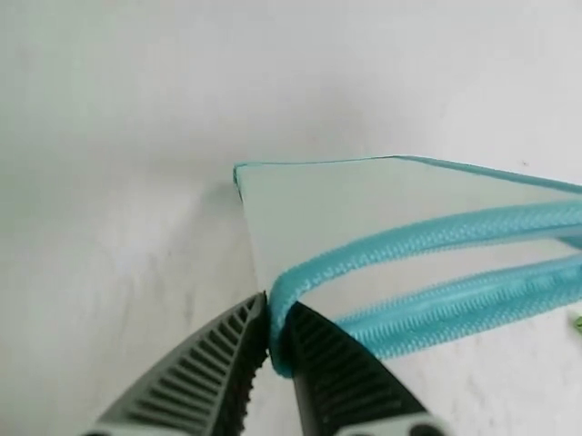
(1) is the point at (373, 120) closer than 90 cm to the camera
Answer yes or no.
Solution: Yes.
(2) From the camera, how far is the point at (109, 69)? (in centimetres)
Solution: Depth: 34.4 cm.
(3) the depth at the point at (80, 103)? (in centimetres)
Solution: The camera is 33.5 cm from the point at (80, 103).
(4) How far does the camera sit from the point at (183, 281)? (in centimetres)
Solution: Looks like 31.2 cm.
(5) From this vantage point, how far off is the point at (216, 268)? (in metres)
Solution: Roughly 0.317 m from the viewpoint.
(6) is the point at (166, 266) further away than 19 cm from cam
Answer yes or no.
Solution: Yes.
